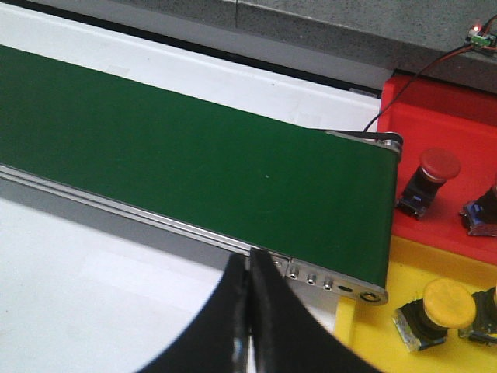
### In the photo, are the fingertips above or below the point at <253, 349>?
Above.

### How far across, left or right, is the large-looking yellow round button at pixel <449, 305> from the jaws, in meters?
Right: 0.146 meters.

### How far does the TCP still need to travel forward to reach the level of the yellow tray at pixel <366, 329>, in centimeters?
17.9 centimeters.

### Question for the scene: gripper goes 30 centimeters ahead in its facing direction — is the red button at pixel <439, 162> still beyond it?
No.

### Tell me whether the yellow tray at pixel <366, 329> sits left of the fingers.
No.

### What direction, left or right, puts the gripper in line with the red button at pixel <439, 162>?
Right.

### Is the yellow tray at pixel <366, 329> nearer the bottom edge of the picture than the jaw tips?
Yes.

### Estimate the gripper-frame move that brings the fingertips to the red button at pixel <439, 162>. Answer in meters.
Right: 0.180 meters, then down: 0.045 meters, then forward: 0.253 meters.

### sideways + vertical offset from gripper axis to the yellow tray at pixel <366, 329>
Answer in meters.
Right: 0.104 meters, then down: 0.178 meters.

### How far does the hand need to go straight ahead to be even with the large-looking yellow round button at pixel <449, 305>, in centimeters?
13.7 centimeters.

